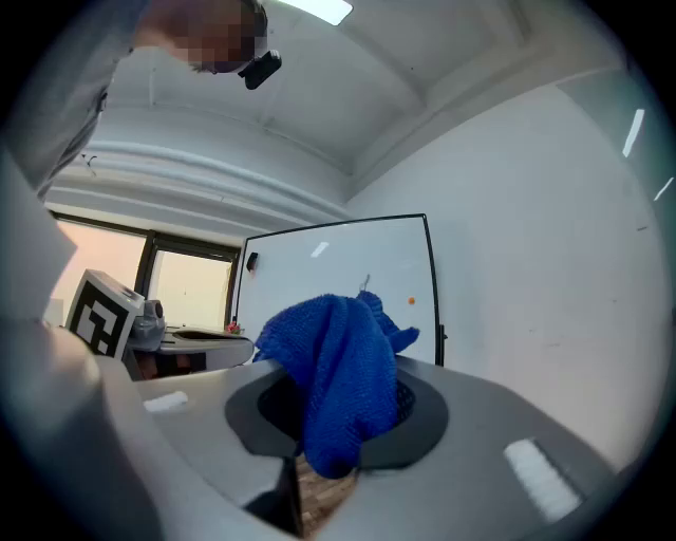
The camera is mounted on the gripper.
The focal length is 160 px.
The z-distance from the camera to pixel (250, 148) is 133.5 cm.
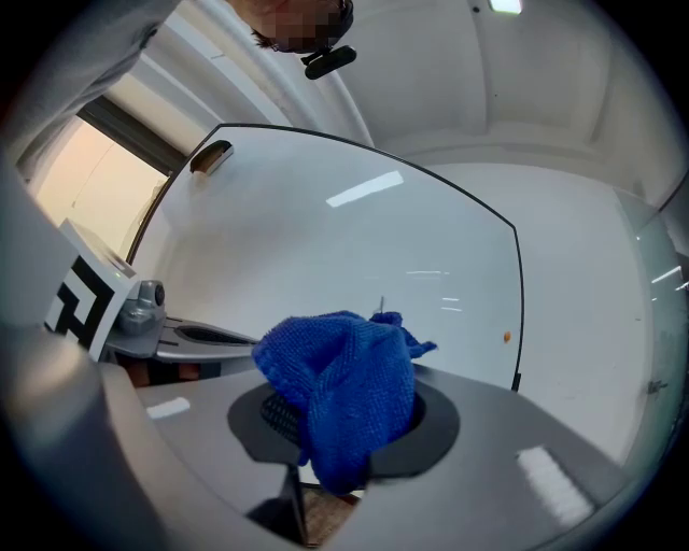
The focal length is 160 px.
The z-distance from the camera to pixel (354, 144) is 42.5 cm.
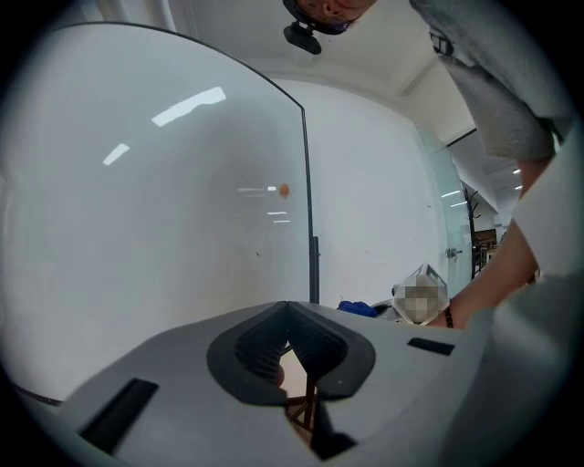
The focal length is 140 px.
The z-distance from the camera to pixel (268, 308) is 8.9 cm.
